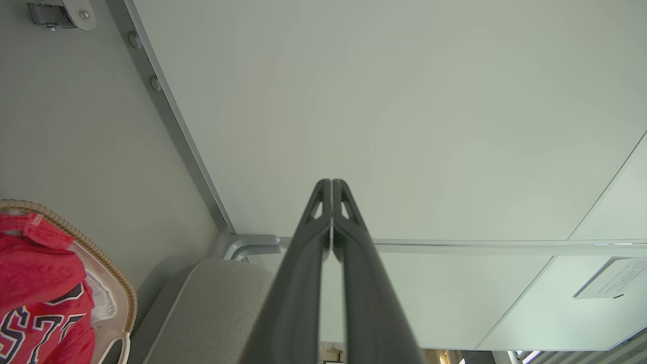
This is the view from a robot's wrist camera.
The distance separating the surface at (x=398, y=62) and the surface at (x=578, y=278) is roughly 107.4 centimeters.
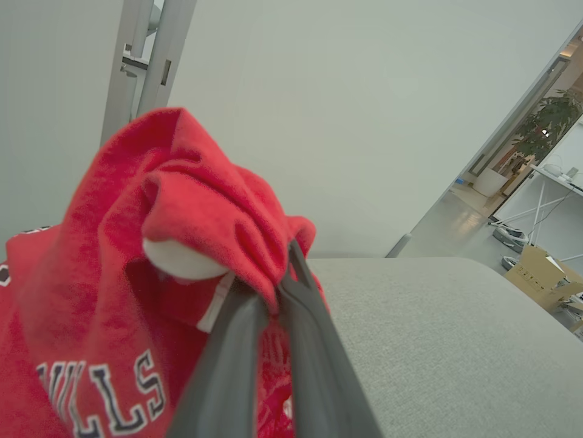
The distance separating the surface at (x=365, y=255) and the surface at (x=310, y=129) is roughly 61.3 centimeters.
